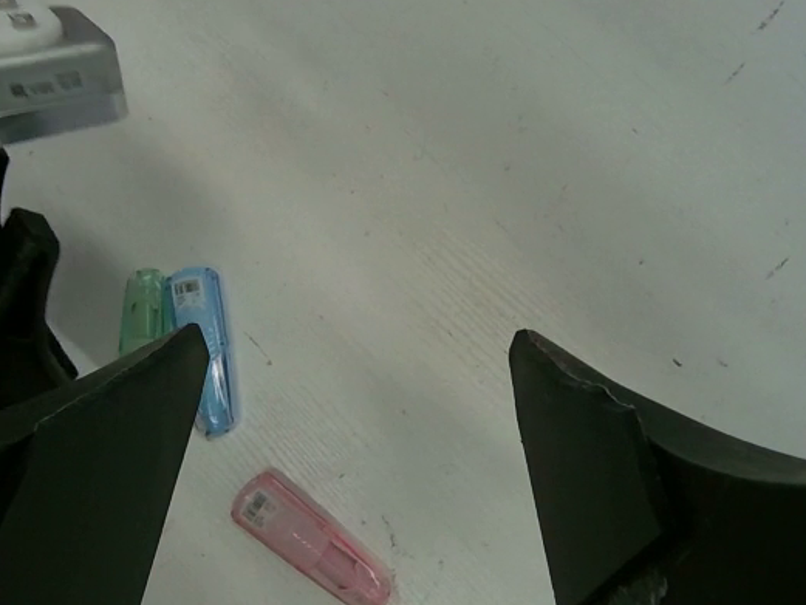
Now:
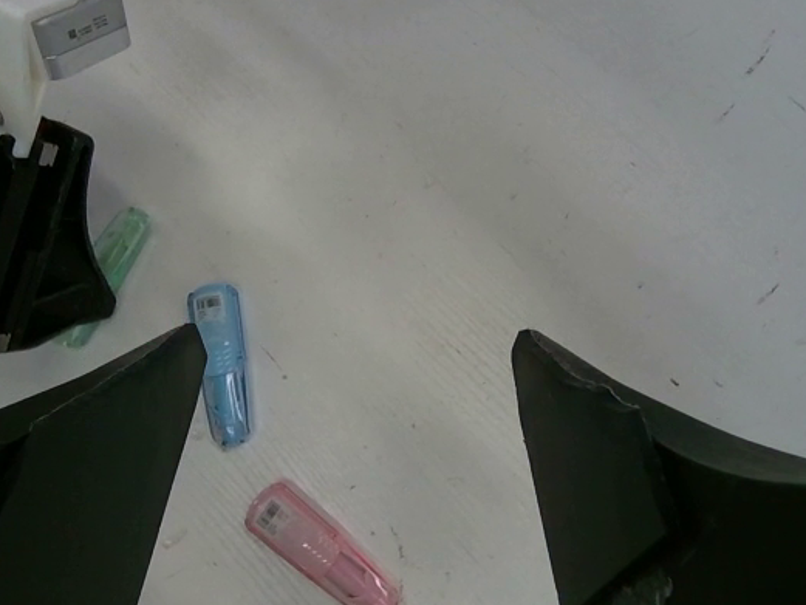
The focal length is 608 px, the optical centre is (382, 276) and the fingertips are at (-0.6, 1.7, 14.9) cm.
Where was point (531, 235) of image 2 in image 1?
[527, 210]
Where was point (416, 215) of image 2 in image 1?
[405, 190]
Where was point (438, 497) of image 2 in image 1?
[431, 484]
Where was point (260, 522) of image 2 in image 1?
[247, 514]
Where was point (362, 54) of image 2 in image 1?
[345, 17]
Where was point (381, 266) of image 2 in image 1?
[368, 245]
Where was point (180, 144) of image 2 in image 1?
[153, 118]
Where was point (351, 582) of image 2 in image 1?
[342, 573]
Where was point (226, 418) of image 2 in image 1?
[210, 407]
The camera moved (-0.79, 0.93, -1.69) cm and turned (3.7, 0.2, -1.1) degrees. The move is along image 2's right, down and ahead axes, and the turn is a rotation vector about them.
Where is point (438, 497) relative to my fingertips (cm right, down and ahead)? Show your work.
Match in image 1: (431, 484)
Lens distortion: small
Without the rotation = (431, 484) rotated by (-3.7, -0.2, 1.1) degrees = (426, 530)
Disparity in y = 530 - 497 = 33 px
Pixels from centre = 530 - 276 = 254 px
Depth = (focal length * move down - pixels from centre * move ahead) / disparity = (608 * 0.93 - 254 * (-1.69)) / 33 = (565.44 - (-429.26)) / 33 = 994.7 / 33 = 30.1 cm
Right of the camera = (x - centre x) * depth / focal length = (438 - 382) * 30.1 / 608 = 2.8 cm
Down from the camera = (y - centre y) * depth / focal length = (497 - 276) * 30.1 / 608 = 10.9 cm
From the fingertips = (right, down, depth) - fingertips = (2.8, 10.9, 30.1) - (-0.6, 1.7, 14.9) = (3.4, 9.2, 15.2) cm
Between the fingers? no
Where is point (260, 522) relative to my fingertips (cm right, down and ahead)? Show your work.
Match in image 1: (247, 514)
Lens distortion: small
Without the rotation = (247, 514) rotated by (-3.7, -0.2, 1.1) degrees = (236, 558)
Disparity in y = 558 - 522 = 36 px
Pixels from centre = 558 - 276 = 282 px
Depth = (focal length * move down - pixels from centre * move ahead) / disparity = (608 * 0.93 - 282 * (-1.69)) / 36 = (565.44 - (-476.58)) / 36 = 1042.02 / 36 = 28.9 cm
Right of the camera = (x - centre x) * depth / focal length = (260 - 382) * 28.9 / 608 = -5.8 cm
Down from the camera = (y - centre y) * depth / focal length = (522 - 276) * 28.9 / 608 = 11.7 cm
From the fingertips = (right, down, depth) - fingertips = (-5.8, 11.7, 28.9) - (-0.6, 1.7, 14.9) = (-5.2, 10.0, 14.0) cm
Between the fingers? no
